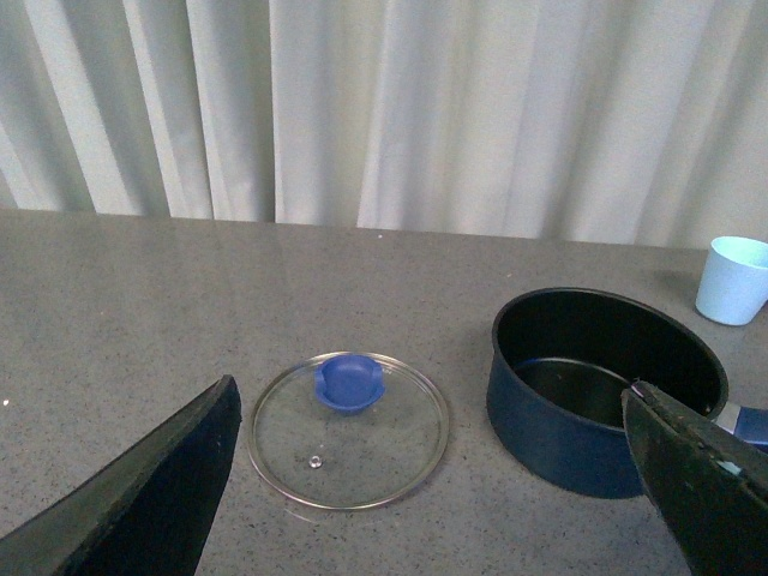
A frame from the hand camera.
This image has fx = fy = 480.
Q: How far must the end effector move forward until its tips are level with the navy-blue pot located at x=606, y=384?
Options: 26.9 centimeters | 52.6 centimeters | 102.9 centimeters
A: 26.9 centimeters
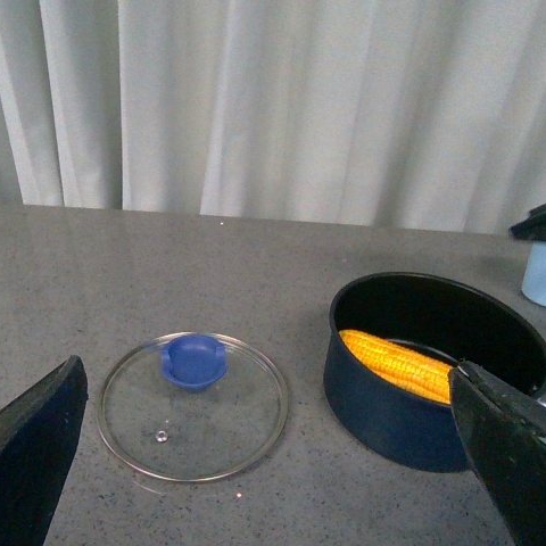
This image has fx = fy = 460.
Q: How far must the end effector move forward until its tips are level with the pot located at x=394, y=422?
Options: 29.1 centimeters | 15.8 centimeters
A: 15.8 centimeters
